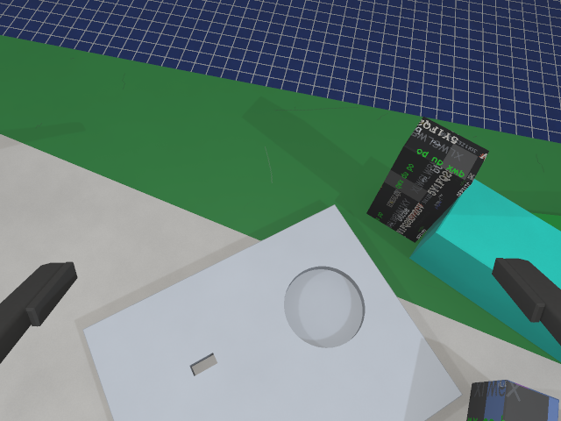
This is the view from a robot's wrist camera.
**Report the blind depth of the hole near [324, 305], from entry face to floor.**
0.7 centimeters

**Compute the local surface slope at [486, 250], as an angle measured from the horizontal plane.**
0°

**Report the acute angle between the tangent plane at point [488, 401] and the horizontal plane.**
90°

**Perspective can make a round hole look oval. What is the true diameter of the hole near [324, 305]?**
5.3 centimeters

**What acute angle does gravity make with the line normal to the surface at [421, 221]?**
90°

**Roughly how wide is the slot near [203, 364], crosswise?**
0.7 centimeters

